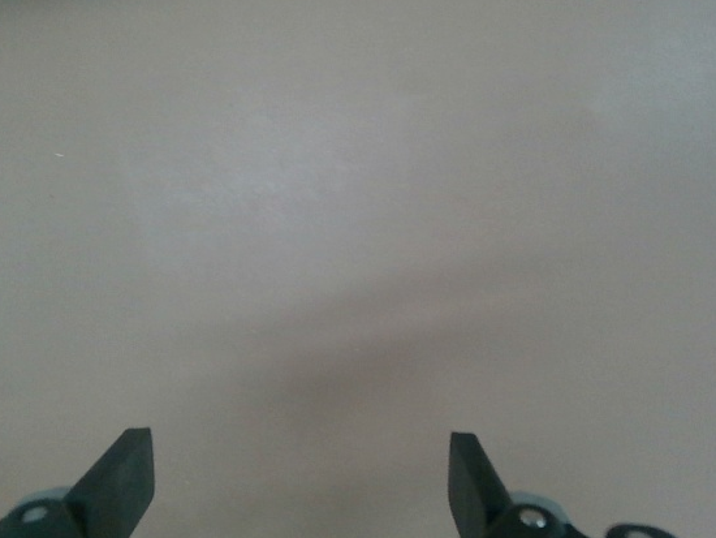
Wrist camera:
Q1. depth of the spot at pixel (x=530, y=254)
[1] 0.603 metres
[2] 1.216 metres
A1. 1

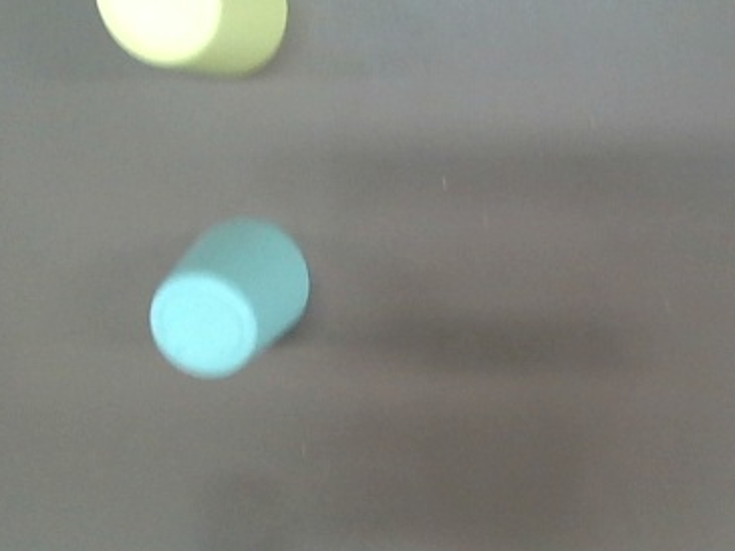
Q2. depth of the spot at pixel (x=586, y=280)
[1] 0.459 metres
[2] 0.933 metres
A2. 1

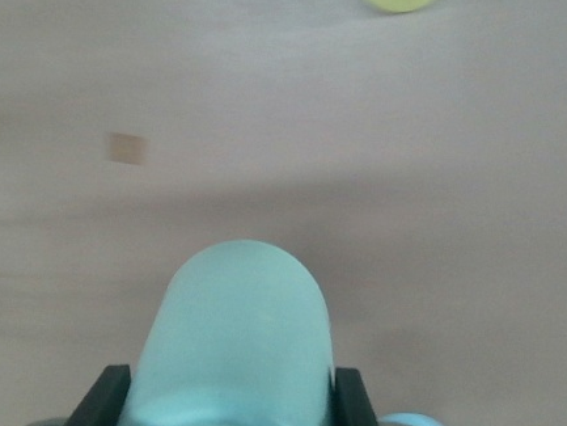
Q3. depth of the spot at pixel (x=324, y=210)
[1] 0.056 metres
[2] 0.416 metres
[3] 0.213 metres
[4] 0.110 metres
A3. 2

